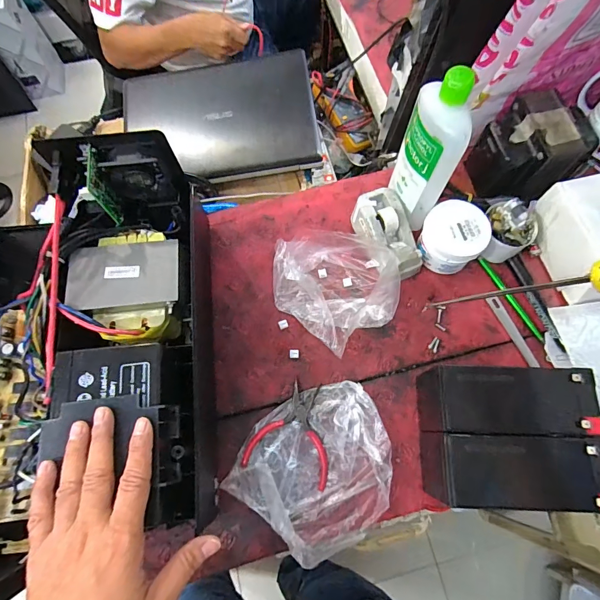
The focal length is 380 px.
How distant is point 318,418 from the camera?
44.5cm

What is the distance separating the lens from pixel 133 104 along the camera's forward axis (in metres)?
0.66

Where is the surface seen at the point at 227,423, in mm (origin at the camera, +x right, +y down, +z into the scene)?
(-87, 148, 457)

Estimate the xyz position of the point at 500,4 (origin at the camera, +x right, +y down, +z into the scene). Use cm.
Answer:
(21.4, -31.6, 40.7)

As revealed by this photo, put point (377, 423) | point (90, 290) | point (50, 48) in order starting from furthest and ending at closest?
point (50, 48) → point (377, 423) → point (90, 290)

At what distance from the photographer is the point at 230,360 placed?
0.47 meters

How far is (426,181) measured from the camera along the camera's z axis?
43.6cm

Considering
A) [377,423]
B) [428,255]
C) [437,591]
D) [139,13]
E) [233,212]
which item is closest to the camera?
[377,423]

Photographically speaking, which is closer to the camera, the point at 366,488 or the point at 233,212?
the point at 366,488

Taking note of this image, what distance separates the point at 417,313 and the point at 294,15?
118.1 cm

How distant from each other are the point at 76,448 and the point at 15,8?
6.043ft

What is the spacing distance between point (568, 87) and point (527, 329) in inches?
13.20

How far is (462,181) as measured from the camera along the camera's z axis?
0.55m

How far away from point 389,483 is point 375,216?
1.030 feet

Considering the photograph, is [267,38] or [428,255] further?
[267,38]

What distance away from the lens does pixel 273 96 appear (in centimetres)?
65.2

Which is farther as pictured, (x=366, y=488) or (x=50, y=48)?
(x=50, y=48)

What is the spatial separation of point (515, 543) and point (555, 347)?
104.0 centimetres

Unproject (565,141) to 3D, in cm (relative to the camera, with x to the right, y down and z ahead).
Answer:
(30.5, -18.2, 43.7)

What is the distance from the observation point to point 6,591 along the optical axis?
0.29 meters

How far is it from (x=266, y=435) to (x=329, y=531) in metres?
0.12

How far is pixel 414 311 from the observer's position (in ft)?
1.60

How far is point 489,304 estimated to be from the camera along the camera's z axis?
19.31 inches
